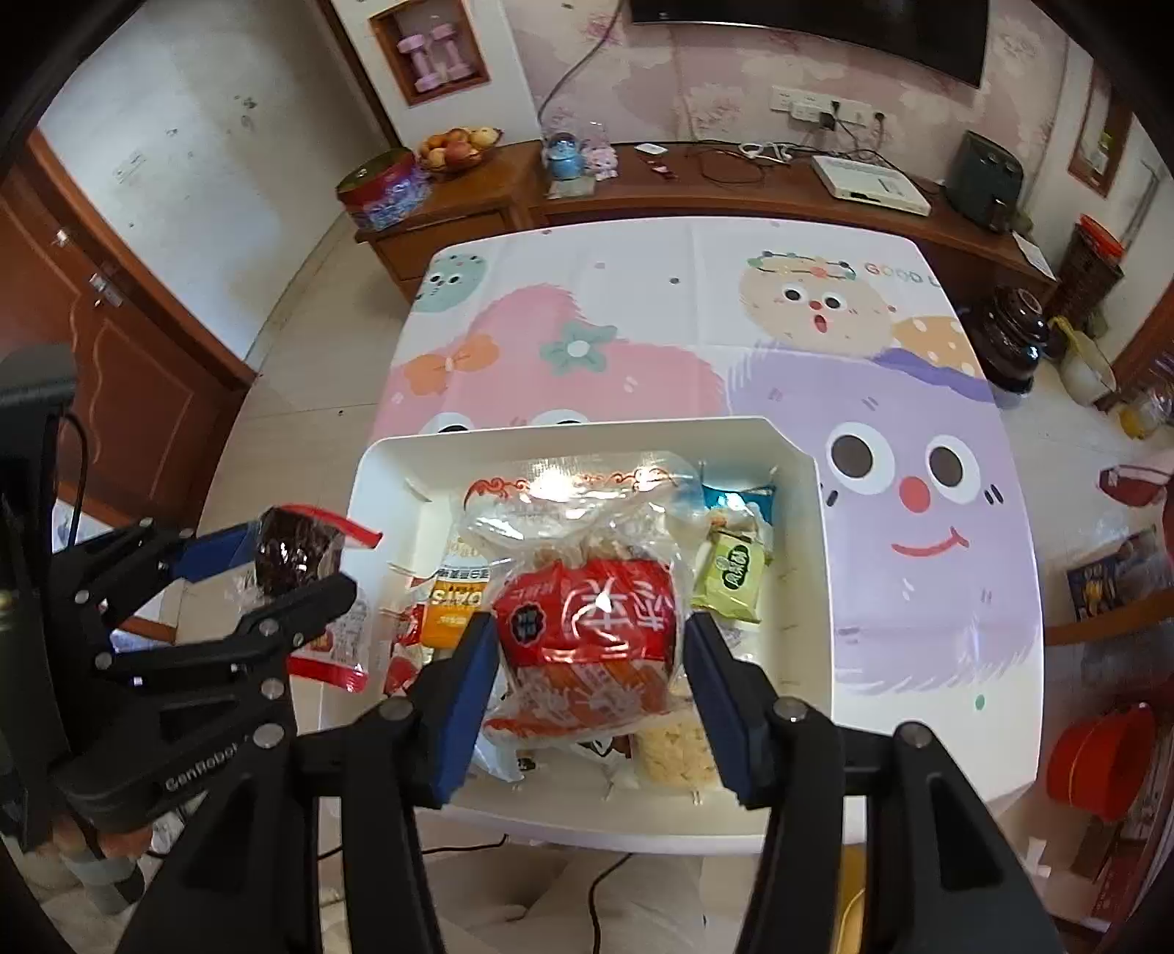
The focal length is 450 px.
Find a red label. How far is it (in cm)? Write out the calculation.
Position in the image: (587, 608)
Edges: (496, 616), (675, 608)
Size in the image = sqrt((675 - 496)^2 + (616 - 608)^2) = 179 px
Physical size ≈ 4.6 cm
Distance from the camera = focal length * physical size / size in the image = 450 * 4.6 / 179 = 11.6 cm
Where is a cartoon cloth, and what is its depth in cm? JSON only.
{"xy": [734, 330], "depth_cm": 39.0}
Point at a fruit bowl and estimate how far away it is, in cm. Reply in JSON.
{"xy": [458, 145], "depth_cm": 90.0}
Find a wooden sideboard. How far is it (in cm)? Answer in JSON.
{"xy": [734, 197], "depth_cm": 92.0}
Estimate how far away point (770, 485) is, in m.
0.300
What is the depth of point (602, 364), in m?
0.401
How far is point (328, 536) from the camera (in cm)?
15.7
